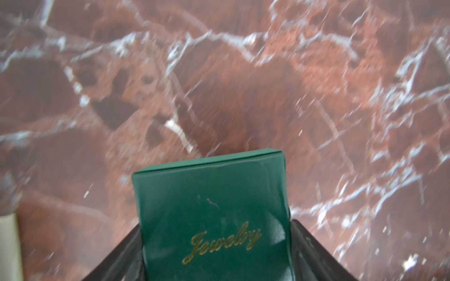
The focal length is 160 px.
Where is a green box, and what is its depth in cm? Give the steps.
Pixel: (214, 216)
Opposite edges: (140, 226), (289, 213)
Size in pixels = sqrt((289 - 140)^2 + (226 - 213)^2) = 150 px
Physical size: about 8.1 cm
Distance = focal length * physical size / size in pixels = 160 * 8.1 / 150 = 8.6 cm
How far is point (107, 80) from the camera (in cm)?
11.4
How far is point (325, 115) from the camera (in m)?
0.129
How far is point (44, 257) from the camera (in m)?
0.111
